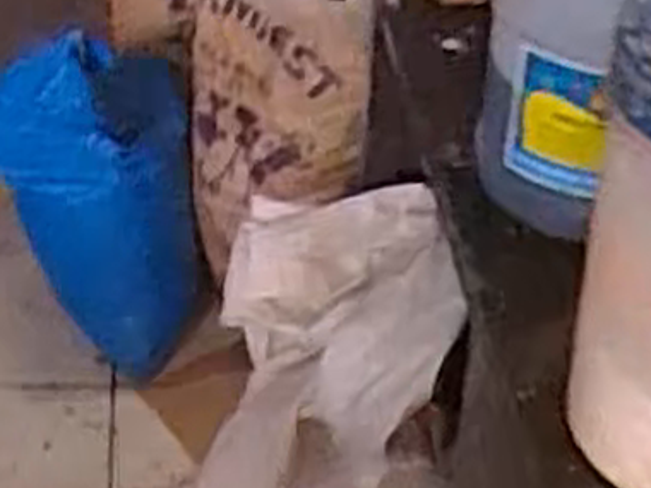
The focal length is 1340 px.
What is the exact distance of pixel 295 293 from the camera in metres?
1.425

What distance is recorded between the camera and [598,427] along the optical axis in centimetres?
70.7

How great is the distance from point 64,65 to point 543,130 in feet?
3.118

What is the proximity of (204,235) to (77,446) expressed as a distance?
0.329m

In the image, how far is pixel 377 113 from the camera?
144.8 cm

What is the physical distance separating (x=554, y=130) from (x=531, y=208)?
0.203 feet

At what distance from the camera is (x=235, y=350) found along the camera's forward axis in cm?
180.3

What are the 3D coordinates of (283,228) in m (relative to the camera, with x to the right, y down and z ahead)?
(-0.046, -0.017, 1.442)

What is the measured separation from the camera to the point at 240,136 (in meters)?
1.689

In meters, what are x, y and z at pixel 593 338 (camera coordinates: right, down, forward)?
(0.127, 0.045, 0.681)

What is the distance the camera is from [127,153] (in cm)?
170.1

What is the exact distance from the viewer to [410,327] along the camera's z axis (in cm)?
127.9

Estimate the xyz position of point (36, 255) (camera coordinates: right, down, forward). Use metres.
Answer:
(-0.419, 0.018, 1.911)

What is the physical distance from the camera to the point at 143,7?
1990 millimetres

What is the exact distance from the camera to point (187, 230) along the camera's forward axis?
183.5cm

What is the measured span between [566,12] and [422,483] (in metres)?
0.609
